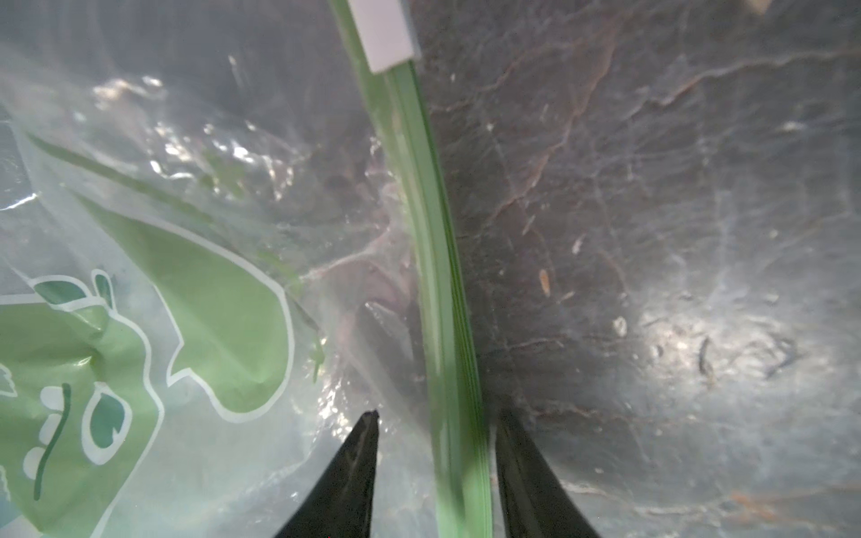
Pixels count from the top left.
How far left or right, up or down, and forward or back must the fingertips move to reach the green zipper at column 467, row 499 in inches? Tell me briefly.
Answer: Looks like 0.4in to the right, 0.4in down and 0.5in back.
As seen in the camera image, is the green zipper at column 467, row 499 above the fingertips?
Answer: No.
